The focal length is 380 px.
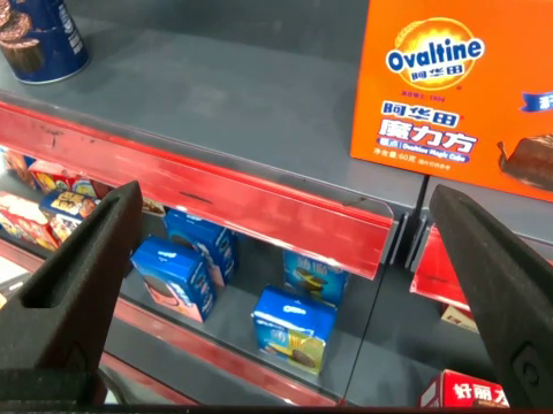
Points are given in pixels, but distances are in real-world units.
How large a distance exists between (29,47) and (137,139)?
12.9 cm

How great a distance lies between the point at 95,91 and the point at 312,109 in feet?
0.597

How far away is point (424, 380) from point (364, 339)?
0.311ft

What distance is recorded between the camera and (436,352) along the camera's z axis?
56.2 cm

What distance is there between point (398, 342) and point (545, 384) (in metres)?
0.543

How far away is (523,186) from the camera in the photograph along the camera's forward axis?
0.211 meters

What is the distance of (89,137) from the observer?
27.5 cm

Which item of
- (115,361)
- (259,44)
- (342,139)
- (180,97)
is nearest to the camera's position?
(342,139)

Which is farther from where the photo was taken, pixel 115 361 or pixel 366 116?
pixel 115 361

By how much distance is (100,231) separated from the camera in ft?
0.321

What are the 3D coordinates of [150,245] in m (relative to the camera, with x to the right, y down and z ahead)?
(-0.190, 0.058, 0.562)

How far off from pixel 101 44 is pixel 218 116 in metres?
0.181

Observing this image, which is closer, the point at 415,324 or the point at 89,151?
the point at 89,151

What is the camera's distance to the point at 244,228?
258 mm

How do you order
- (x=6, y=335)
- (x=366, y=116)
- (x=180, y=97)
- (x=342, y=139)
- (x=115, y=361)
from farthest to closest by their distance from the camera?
(x=115, y=361)
(x=180, y=97)
(x=342, y=139)
(x=366, y=116)
(x=6, y=335)

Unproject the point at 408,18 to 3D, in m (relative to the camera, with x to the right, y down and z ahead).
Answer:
(0.060, -0.086, 0.174)

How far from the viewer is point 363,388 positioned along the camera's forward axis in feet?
1.760

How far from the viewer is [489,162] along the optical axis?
0.683 feet

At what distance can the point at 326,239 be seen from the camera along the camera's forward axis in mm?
236

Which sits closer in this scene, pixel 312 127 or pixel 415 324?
pixel 312 127

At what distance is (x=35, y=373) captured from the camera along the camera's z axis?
61 mm

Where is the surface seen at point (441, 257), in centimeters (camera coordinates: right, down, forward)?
(9.0, 2.7, 21.0)

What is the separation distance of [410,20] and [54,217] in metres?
0.594
